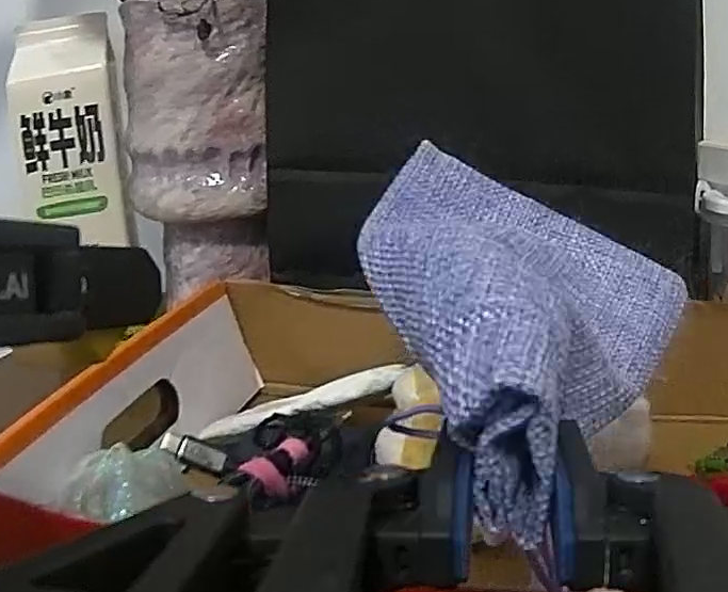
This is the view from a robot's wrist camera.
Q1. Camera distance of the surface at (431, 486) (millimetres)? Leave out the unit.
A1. 105

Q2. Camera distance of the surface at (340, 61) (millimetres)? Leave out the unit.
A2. 438

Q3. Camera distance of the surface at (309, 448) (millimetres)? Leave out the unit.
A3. 307

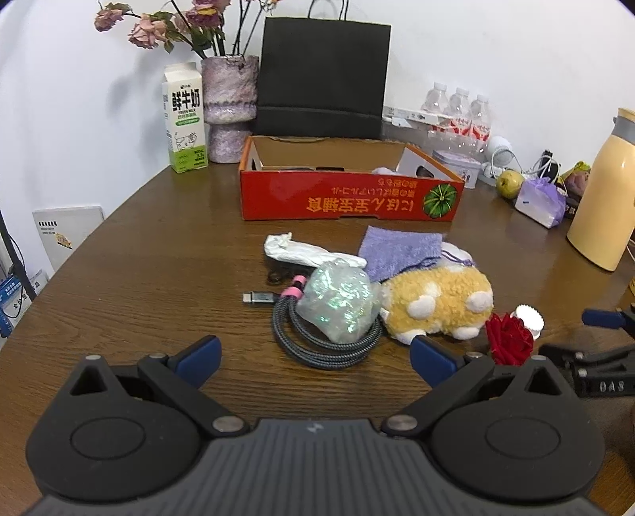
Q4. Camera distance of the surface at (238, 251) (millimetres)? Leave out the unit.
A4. 332

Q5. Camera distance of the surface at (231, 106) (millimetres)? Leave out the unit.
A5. 519

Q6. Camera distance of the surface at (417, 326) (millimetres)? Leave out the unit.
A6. 218

